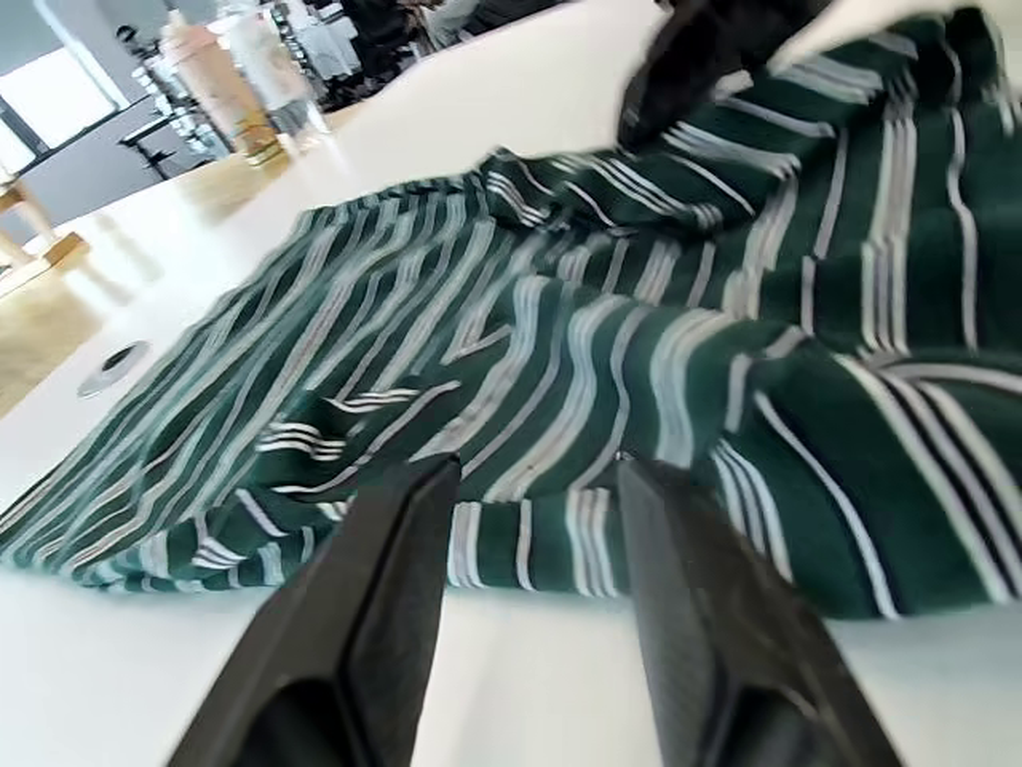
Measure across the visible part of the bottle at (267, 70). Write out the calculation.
True size ≈ 6.2 cm
Edge pixels: (251, 81), (291, 57)
Size in the image = √((291 − 251)² + (81 − 57)²) = 47 px
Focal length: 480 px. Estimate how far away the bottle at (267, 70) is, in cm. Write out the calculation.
Distance from the camera = focal length × true size / size in the image = 480 × 6.2 / 47 = 63.3 cm
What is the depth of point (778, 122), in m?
0.21
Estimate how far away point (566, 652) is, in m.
0.13
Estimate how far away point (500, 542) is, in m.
0.14
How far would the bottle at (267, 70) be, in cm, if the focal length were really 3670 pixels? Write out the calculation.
Distance from the camera = focal length × true size / size in the image = 3670 × 6.2 / 47 = 484.1 cm
